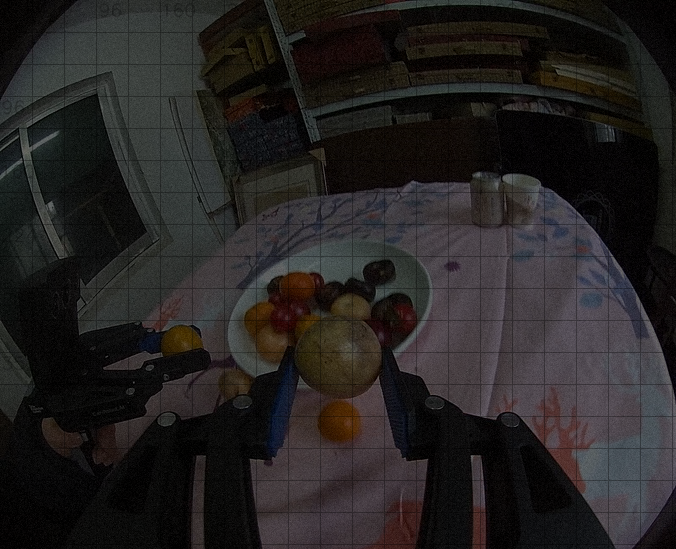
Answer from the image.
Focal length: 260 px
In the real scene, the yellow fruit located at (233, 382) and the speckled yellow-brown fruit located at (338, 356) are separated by 189mm, point to point.
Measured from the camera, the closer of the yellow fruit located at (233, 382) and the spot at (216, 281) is the yellow fruit located at (233, 382).
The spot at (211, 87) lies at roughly 1196mm from the camera.
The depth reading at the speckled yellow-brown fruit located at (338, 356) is 104mm.
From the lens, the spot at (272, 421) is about 73mm away.
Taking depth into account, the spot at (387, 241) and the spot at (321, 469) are 374mm apart.
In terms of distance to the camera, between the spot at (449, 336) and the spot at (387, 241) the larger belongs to the spot at (387, 241).
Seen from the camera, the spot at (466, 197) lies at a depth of 515mm.
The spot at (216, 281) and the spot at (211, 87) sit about 1625mm from each other.
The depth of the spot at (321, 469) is 179mm.
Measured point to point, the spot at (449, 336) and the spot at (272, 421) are 230mm apart.
